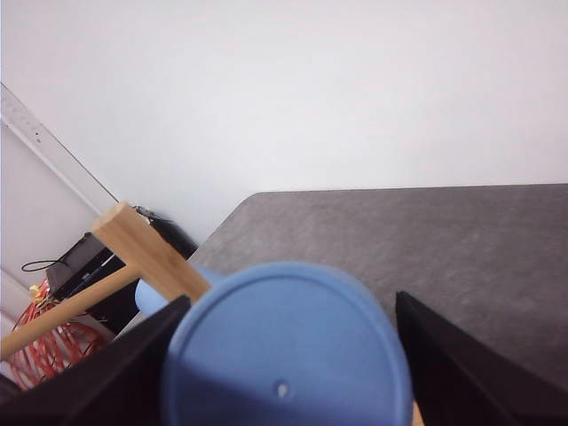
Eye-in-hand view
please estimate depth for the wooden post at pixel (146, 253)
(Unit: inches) 8.8
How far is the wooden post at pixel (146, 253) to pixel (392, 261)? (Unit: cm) 42.0
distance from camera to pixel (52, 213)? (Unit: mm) 1916
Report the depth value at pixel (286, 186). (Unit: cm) 93.2
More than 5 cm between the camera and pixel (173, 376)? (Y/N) Y
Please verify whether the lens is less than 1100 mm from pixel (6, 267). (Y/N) N
